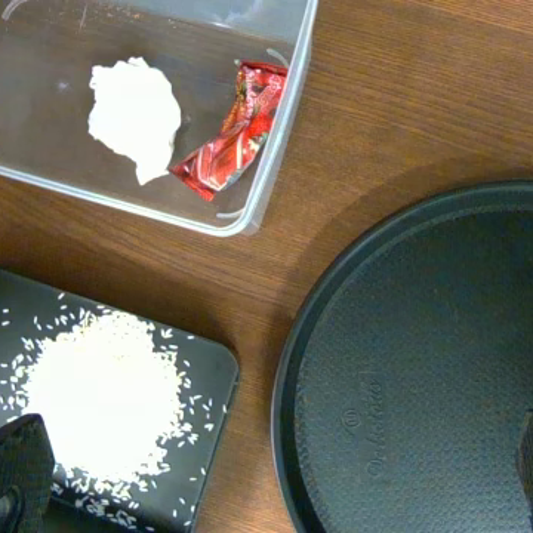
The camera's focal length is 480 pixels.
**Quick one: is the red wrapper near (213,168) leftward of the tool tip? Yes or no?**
Yes

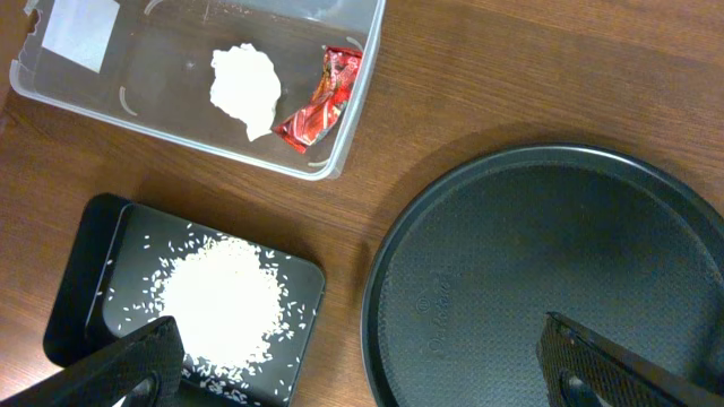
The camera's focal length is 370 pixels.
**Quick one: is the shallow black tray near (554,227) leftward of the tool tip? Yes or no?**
No

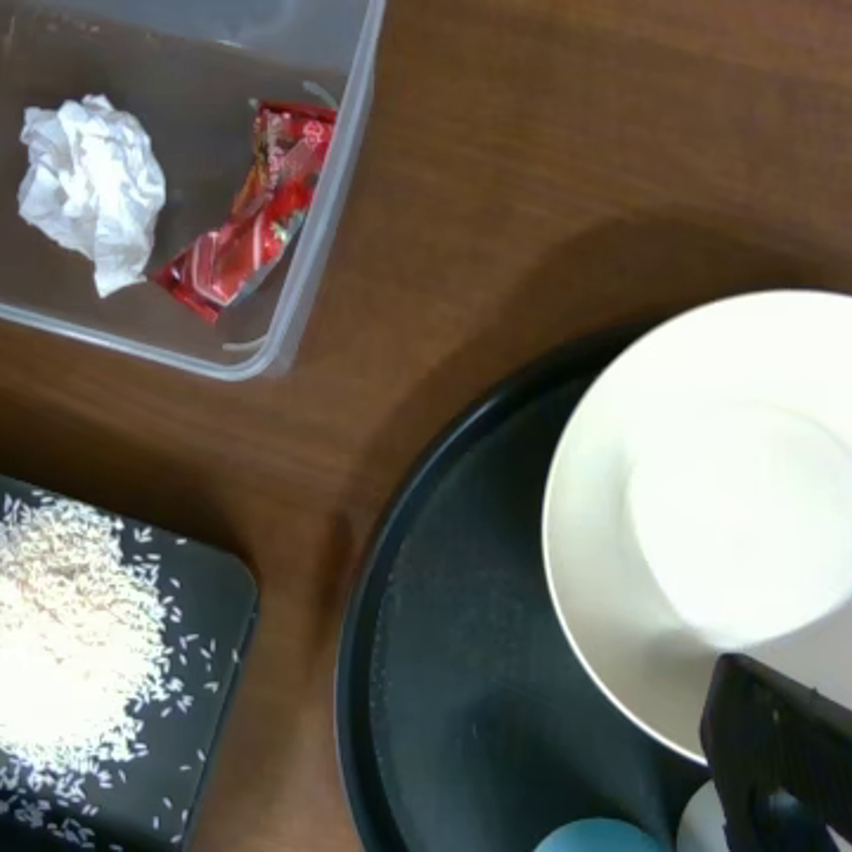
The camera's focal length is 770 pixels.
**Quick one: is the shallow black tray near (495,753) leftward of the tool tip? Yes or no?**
No

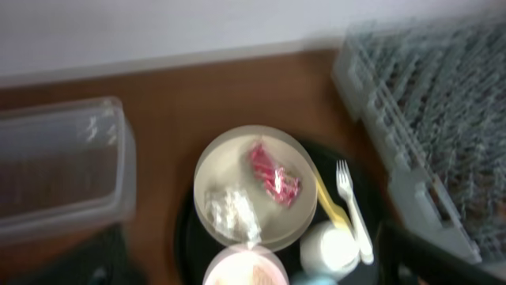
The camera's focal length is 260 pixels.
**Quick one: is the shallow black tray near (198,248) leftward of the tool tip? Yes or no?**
Yes

